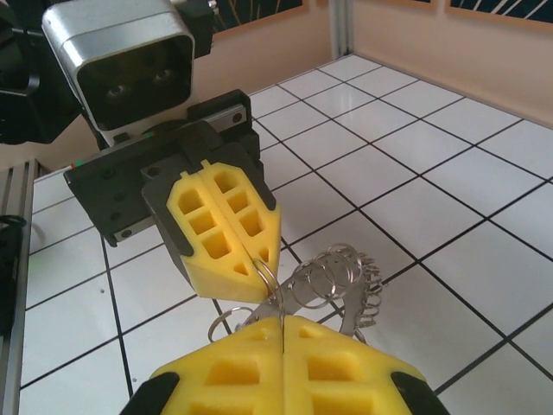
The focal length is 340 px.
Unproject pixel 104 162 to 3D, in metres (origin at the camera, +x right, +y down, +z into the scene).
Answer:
(-0.078, -0.022, 0.154)

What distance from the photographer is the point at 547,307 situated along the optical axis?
0.969ft

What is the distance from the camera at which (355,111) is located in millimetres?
590

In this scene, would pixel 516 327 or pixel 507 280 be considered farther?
pixel 507 280

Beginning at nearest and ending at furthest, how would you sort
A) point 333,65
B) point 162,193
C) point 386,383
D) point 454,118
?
point 386,383
point 162,193
point 454,118
point 333,65

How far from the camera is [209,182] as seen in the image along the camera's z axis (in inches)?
6.13

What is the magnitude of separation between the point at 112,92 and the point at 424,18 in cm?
66.2

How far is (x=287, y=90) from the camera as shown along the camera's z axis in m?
0.69

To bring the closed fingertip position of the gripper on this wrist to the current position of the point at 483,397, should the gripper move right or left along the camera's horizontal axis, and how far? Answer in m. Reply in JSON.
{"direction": "right", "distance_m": 0.155}

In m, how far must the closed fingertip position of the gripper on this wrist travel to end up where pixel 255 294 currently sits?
0.05

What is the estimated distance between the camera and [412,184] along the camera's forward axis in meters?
0.43

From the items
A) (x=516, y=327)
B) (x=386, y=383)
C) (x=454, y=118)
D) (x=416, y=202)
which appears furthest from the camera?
(x=454, y=118)

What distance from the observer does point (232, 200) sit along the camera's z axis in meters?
0.16

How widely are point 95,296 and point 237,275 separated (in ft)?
1.06

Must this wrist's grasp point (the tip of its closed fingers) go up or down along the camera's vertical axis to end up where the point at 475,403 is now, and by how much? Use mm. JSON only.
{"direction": "down", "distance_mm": 110}

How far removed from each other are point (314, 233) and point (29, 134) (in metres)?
0.29

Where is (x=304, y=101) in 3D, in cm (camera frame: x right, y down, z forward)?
(5.4, -20.7, 64.6)

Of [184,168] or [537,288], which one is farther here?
[537,288]

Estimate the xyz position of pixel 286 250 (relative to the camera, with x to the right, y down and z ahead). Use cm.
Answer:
(1.2, 4.5, 39.2)

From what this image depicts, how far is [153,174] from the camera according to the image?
163mm

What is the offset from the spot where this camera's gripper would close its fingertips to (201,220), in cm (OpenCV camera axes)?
(-3.5, -3.0, 5.7)

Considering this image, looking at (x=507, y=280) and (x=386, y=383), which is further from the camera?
(x=507, y=280)

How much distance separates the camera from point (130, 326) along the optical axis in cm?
35.4

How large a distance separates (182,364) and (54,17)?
0.12 metres

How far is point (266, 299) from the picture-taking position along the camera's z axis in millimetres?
144

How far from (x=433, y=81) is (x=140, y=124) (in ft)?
2.10

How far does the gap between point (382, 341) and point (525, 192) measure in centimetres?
25.7
